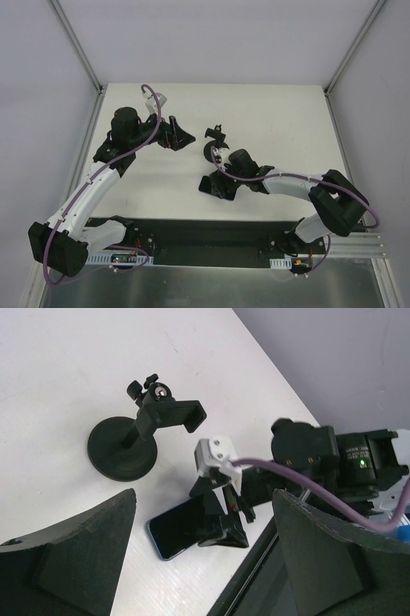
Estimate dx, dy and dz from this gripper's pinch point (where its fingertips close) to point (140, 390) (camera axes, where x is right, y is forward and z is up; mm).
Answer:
(-63, 120, 99)

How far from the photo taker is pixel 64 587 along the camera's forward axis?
7.9 cm

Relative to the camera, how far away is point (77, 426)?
394 millimetres

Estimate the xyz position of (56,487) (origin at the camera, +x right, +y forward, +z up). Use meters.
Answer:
(-0.200, 0.353, -0.027)

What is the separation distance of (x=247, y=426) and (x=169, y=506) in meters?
0.278

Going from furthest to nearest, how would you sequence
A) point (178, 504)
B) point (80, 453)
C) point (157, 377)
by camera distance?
1. point (178, 504)
2. point (80, 453)
3. point (157, 377)

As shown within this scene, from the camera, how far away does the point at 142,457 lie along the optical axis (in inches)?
16.27

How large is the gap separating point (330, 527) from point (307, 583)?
0.089 feet

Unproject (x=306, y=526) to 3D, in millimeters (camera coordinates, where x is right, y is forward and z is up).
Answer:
(41, 100, -23)

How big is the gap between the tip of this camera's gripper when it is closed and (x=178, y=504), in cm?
29.3

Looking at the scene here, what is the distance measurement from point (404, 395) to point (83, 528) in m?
0.799

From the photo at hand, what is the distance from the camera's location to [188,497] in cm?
45.0

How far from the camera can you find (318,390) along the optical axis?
2.465 feet

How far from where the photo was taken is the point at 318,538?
9.0 centimetres

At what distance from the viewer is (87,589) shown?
3.68 inches

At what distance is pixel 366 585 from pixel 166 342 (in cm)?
58.0

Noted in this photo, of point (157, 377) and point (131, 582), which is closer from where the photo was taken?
point (157, 377)

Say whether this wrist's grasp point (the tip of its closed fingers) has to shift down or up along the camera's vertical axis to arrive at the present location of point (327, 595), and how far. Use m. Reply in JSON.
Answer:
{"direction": "down", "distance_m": 0.025}

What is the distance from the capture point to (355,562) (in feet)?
0.220

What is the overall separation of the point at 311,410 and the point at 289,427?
23.47 inches

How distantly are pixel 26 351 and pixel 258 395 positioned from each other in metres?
0.489

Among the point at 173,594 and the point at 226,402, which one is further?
the point at 226,402

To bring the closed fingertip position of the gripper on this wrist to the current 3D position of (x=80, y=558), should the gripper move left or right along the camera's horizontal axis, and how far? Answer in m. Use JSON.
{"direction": "left", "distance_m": 0.040}

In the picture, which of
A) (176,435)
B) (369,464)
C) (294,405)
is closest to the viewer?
(369,464)

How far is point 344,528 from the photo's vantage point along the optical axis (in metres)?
0.088

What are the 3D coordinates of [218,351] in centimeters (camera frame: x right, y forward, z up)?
(4.3, 62.6, 28.7)

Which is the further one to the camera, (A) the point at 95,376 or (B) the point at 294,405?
(B) the point at 294,405
